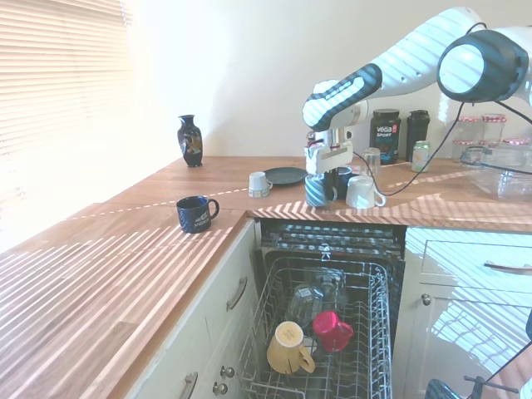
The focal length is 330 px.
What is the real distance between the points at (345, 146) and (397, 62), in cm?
39.8
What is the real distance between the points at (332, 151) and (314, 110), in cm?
20.1
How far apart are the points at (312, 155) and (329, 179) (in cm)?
12.0
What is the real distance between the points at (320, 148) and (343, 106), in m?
0.203
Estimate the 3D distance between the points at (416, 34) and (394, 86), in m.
0.098
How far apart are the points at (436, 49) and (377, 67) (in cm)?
11.6
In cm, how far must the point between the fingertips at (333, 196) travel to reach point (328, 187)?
3.7
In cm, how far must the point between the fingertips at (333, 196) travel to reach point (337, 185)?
3.7
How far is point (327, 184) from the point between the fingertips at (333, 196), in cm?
4.6
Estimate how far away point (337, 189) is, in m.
1.037
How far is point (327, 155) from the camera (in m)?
0.970
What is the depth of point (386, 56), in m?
0.665
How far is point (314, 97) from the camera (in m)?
0.817
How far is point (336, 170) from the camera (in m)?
1.020
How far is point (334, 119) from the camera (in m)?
0.819
